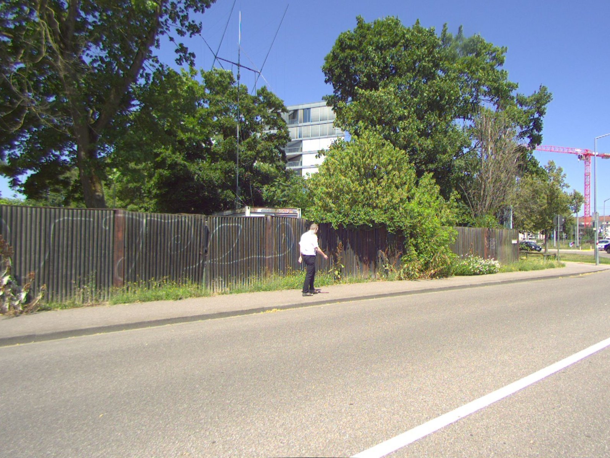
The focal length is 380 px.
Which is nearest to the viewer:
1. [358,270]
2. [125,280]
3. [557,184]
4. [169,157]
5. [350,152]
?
[125,280]

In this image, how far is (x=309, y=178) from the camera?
67.5 ft

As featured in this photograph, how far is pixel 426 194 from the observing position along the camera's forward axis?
15280mm

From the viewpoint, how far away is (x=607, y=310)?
778 cm

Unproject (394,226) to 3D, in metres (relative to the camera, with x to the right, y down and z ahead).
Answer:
(3.45, -0.08, 14.31)

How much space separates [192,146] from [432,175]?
18586 millimetres

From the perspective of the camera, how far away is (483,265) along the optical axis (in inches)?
634

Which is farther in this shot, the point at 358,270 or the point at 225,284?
the point at 358,270

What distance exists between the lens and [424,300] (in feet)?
29.4

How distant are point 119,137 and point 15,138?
351 centimetres

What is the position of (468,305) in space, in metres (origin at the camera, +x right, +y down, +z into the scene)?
(3.71, 1.67, 8.41)

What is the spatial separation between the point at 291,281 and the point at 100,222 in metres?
5.08

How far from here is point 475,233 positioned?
1775 centimetres

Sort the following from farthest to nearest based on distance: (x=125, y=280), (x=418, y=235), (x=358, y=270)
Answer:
(x=418, y=235), (x=358, y=270), (x=125, y=280)

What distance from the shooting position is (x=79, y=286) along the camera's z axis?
8326mm

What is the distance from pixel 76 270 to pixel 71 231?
82cm

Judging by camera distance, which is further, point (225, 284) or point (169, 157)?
point (169, 157)

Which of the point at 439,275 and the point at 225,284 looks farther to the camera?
the point at 439,275

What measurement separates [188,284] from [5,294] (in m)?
3.59

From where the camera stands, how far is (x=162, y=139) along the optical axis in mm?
16554

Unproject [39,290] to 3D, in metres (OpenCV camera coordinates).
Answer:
(-5.23, 1.17, 7.54)

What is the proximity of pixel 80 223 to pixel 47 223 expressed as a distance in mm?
607

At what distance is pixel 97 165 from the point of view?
55.2ft
